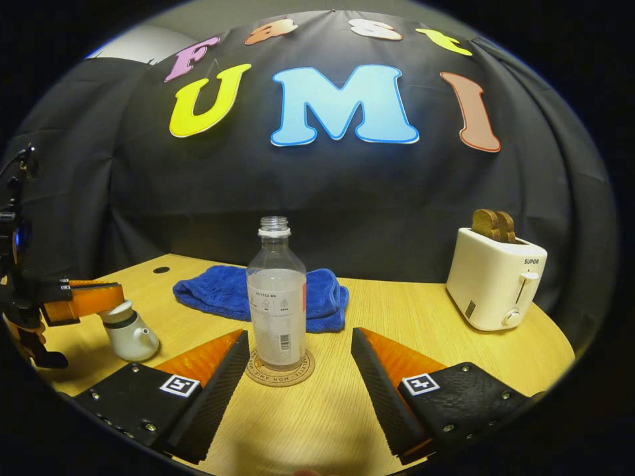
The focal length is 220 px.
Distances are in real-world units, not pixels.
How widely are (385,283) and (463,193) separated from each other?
326mm

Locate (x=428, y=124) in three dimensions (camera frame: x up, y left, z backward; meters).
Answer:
(0.320, -0.282, -0.399)

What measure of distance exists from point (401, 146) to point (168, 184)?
0.768m

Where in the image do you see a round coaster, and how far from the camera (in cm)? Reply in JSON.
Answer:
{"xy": [280, 375], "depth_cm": 20.3}

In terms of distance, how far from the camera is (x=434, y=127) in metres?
0.397

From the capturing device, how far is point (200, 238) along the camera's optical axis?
2.103ft

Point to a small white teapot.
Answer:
(133, 338)

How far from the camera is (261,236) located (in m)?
0.193

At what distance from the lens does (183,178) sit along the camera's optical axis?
602 mm

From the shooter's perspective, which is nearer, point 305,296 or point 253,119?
point 305,296

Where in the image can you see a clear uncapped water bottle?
(276,297)

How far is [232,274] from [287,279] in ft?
1.085

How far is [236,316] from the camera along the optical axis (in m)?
0.330

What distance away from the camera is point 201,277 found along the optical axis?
0.435m

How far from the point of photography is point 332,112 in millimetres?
453

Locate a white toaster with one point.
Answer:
[493, 277]

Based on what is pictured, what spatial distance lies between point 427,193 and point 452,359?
399mm

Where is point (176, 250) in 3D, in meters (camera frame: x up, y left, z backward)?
(-0.051, 0.544, -0.688)

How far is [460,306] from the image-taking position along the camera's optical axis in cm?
31.6

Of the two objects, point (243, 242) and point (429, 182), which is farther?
point (243, 242)

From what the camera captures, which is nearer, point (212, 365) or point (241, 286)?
point (212, 365)
